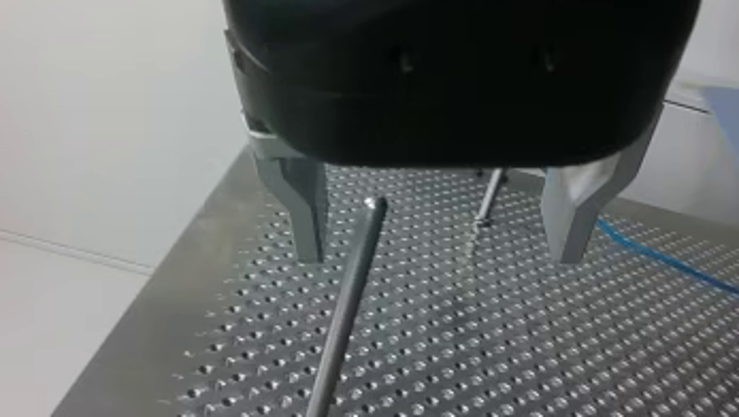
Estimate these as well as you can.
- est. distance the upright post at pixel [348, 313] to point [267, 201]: 28 cm
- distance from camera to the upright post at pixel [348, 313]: 32 cm
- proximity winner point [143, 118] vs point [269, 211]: point [269, 211]
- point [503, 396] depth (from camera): 43 cm
